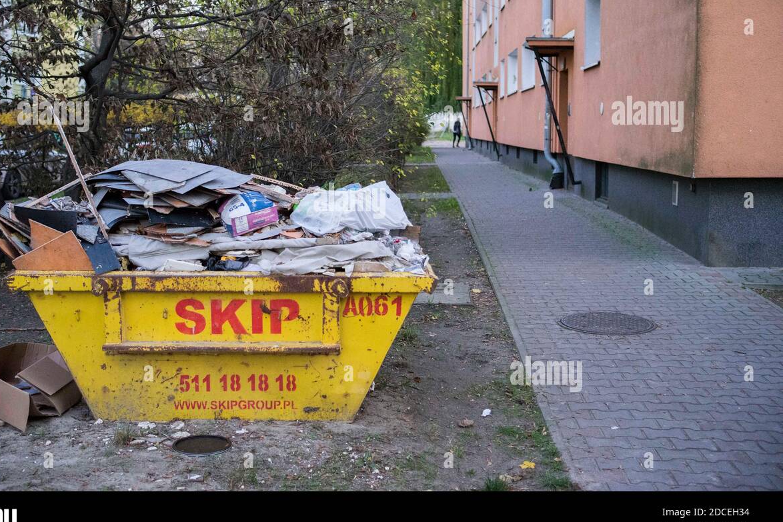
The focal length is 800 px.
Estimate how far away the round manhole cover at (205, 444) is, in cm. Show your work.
Endpoints: (172, 445), (231, 445)
Actual span ~ 33.8 cm
Span in pixels = 231 - 172 = 59 px
Distance = focal length * actual span / span in pixels = 800 * 33.8 / 59 = 458.3 cm
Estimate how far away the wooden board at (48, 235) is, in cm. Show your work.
Endpoints: (30, 233), (64, 233)
Actual span ~ 19.9 cm
Span in pixels = 64 - 30 = 34 px
Distance = focal length * actual span / span in pixels = 800 * 19.9 / 34 = 468.2 cm
